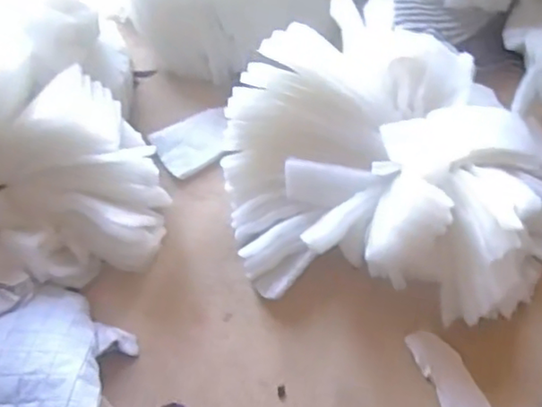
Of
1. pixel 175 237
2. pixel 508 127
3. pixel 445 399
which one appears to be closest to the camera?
pixel 445 399

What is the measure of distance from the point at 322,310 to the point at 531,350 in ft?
1.617

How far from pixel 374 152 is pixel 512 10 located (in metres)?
0.634

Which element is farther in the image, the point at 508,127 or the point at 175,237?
the point at 175,237

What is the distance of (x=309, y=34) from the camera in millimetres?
1391

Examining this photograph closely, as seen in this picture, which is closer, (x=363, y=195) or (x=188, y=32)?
(x=363, y=195)

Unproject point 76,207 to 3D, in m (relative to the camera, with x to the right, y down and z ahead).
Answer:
(-0.418, 0.017, 1.486)

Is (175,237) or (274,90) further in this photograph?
(175,237)

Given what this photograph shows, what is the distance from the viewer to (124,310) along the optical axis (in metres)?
1.491

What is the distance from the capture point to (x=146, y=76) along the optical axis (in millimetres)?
1847

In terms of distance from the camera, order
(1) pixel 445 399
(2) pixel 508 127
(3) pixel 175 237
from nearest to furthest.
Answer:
1. (1) pixel 445 399
2. (2) pixel 508 127
3. (3) pixel 175 237

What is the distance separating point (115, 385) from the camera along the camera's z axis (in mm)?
1401

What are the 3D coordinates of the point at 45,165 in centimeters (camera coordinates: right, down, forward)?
(-47.4, -7.4, 147.3)

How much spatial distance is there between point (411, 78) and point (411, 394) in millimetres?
692

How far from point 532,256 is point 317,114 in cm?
60.8

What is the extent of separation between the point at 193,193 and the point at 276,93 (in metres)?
0.403

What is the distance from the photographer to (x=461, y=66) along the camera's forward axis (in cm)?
140.0

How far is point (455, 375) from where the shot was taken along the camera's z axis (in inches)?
52.02

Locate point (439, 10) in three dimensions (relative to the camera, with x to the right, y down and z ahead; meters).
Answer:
(0.465, -0.519, 1.680)

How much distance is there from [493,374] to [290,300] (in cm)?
49.8

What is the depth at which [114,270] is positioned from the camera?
1.531m

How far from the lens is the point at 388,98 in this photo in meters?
1.344

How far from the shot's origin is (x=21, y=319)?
1.355 meters
